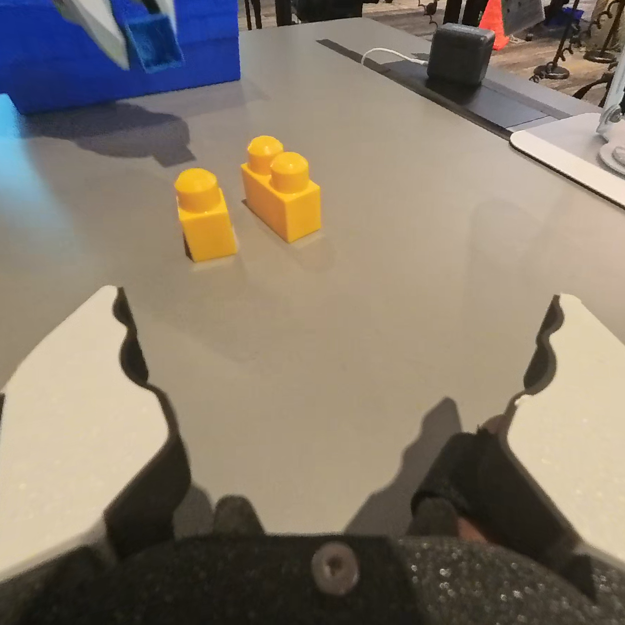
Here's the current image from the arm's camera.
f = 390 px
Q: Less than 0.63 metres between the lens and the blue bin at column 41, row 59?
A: Yep.
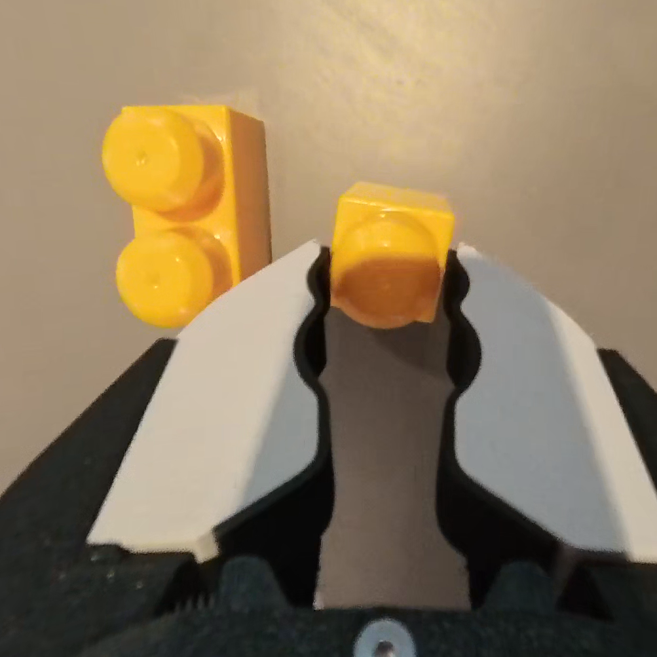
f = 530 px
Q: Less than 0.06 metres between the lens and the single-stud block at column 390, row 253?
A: Nope.
